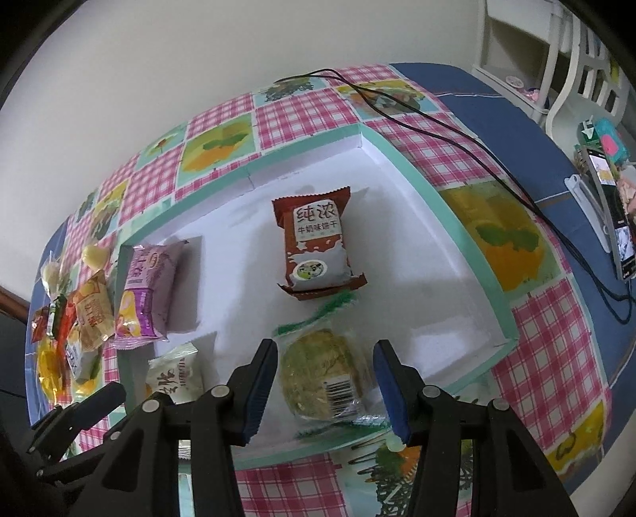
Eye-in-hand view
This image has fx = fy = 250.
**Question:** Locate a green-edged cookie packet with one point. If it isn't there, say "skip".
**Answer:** x=322, y=374

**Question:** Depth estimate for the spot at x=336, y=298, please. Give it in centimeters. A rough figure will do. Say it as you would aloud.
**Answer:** sixteen centimetres

